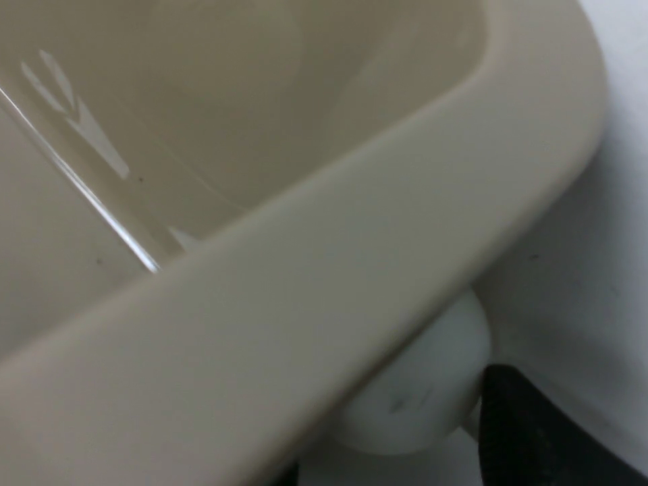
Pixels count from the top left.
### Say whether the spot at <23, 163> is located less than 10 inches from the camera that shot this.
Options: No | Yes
Yes

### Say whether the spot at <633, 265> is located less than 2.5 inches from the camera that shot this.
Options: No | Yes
No

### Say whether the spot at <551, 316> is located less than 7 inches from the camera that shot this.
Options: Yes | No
Yes

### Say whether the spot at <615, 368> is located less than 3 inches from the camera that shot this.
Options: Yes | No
No

